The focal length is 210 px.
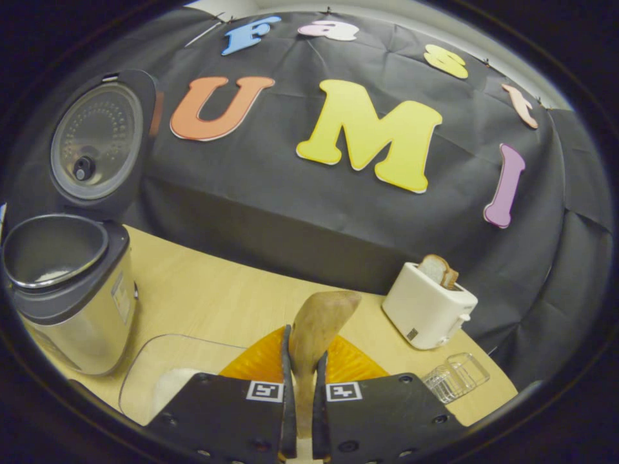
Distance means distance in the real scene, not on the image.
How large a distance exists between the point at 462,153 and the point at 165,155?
93.3cm

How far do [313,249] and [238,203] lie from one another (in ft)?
0.84

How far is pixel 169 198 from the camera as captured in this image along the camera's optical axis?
0.59 m

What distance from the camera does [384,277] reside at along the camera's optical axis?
1.915 ft

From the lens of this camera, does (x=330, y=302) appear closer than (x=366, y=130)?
Yes

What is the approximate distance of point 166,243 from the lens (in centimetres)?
53.5

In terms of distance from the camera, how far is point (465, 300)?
0.32m

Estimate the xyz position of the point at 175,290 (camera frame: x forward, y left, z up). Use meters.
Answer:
(0.338, 0.260, -0.123)

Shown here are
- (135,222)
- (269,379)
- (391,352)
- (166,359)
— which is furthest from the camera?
(135,222)

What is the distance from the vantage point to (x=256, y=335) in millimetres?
299

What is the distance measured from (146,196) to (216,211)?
1.108 ft

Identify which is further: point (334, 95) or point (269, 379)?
point (334, 95)

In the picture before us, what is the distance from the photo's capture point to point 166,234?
629 millimetres

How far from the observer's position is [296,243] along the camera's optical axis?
22.89 inches

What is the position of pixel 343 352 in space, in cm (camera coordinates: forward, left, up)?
(9.7, -2.0, -7.3)

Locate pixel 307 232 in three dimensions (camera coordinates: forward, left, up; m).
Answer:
(0.568, 0.005, 0.000)

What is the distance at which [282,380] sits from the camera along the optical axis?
0.07m

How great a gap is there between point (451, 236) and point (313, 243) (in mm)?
407

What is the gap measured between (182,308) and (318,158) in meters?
0.50

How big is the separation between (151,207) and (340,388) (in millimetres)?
819

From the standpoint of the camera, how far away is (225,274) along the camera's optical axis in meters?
0.47

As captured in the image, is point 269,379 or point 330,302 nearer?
point 269,379

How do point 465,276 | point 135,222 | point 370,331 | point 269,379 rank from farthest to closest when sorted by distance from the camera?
point 135,222, point 465,276, point 370,331, point 269,379
